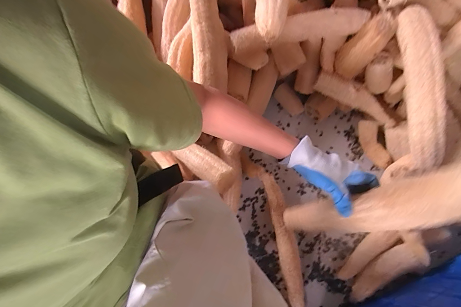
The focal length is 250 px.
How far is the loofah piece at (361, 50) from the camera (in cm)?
65.9
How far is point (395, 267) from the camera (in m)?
0.649
